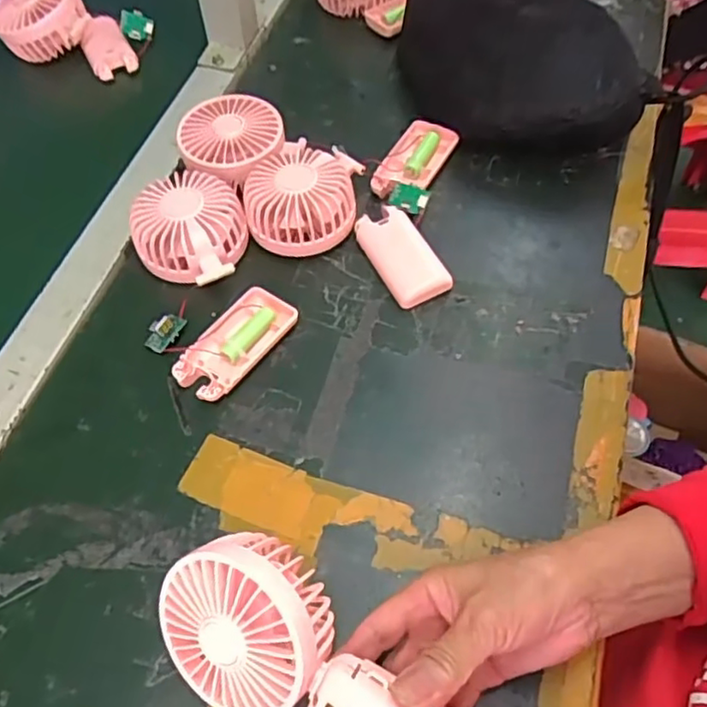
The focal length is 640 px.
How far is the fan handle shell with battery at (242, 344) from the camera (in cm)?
46.6
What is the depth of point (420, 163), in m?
0.54
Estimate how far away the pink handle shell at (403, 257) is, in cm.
50.2
